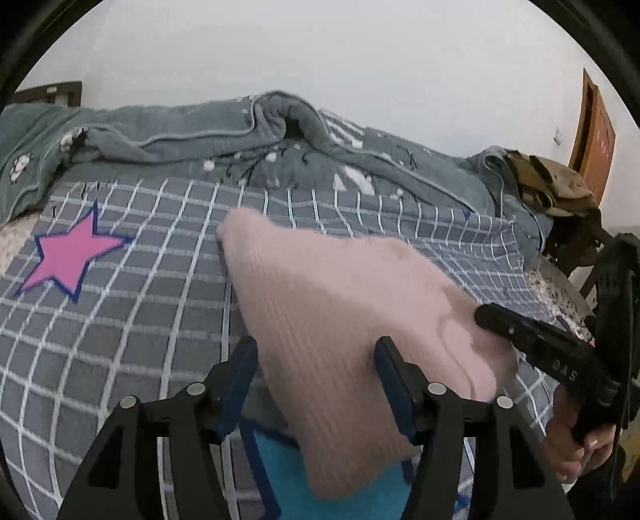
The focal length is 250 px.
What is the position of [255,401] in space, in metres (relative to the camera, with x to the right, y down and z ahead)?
(-0.040, 0.080, 0.143)

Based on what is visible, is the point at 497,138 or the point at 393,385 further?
the point at 497,138

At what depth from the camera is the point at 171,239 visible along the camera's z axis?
0.263 m

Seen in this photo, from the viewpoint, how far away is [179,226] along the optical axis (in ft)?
0.940

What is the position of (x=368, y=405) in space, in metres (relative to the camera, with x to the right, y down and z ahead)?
(0.025, 0.061, 0.104)

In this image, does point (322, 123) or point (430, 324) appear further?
point (322, 123)

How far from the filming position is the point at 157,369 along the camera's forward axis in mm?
138

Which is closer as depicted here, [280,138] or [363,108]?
[280,138]

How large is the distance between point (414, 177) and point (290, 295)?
454 mm

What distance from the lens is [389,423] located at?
0.099 m

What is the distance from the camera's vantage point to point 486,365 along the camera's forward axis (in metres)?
0.139

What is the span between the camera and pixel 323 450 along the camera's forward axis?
9.3 cm

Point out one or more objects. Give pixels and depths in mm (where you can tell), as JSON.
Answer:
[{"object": "wooden door", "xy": [596, 132]}, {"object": "pink ribbed knit garment", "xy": [320, 288], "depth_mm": 162}, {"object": "grey-green blanket", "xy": [240, 140], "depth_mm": 375}, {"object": "grey checked bedspread", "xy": [140, 304], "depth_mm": 178}]

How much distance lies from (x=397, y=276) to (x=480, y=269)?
327 millimetres

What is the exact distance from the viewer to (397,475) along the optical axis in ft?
0.379

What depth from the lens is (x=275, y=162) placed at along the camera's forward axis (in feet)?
1.290

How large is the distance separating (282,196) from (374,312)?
12.69 inches

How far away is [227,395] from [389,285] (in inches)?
6.18
